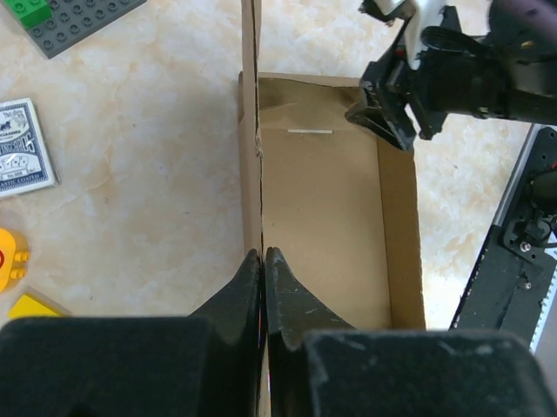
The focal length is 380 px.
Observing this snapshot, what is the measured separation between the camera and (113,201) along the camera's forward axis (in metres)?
0.391

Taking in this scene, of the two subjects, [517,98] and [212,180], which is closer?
[517,98]

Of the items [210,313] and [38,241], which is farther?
[38,241]

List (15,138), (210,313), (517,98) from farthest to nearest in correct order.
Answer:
1. (15,138)
2. (517,98)
3. (210,313)

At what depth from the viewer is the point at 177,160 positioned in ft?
1.361

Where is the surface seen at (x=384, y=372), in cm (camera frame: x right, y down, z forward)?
(0.9, 1.4, 3.1)

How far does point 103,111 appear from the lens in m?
0.398

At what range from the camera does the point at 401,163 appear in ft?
1.458

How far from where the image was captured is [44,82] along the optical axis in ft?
1.261

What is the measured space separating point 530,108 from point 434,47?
76 mm

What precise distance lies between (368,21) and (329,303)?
1.225 ft

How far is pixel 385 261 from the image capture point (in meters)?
0.469

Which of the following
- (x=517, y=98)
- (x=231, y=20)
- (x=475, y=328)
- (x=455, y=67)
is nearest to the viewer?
(x=517, y=98)

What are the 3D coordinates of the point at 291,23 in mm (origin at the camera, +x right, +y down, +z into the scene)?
(16, -234, 472)

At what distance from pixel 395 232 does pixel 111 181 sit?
32.7cm

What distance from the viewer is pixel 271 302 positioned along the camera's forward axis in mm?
91

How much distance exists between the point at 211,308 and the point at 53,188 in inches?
14.27

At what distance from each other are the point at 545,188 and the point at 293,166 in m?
0.345

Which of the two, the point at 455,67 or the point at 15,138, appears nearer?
the point at 455,67

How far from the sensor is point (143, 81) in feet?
1.355

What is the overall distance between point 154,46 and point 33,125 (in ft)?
0.512

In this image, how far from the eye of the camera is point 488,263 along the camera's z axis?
0.514 meters

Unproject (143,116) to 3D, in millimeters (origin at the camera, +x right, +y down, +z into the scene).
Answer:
(-150, -101, 409)
